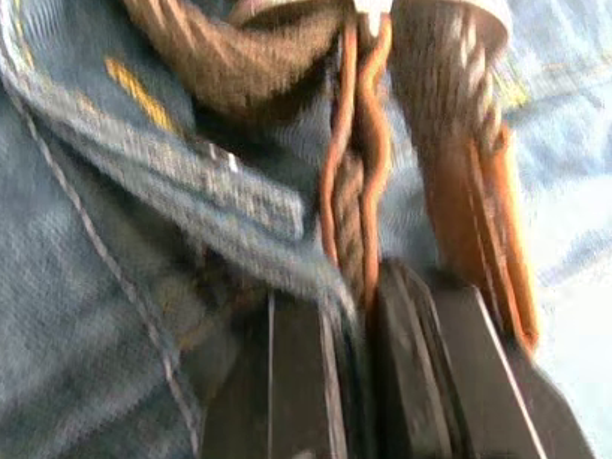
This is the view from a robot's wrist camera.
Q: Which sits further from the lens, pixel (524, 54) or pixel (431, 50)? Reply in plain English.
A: Between pixel (431, 50) and pixel (524, 54), the greater distance from the camera belongs to pixel (524, 54).
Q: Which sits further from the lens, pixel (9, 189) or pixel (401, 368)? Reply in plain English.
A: Between pixel (401, 368) and pixel (9, 189), the greater distance from the camera belongs to pixel (9, 189).
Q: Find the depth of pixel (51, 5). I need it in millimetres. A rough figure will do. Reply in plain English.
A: Seen from the camera, pixel (51, 5) lies at a depth of 94 mm.
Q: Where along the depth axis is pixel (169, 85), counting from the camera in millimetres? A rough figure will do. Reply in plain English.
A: Pixel (169, 85) sits 104 mm from the camera.
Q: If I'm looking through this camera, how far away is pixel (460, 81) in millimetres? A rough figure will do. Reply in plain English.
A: By my estimate, pixel (460, 81) is 93 mm from the camera.
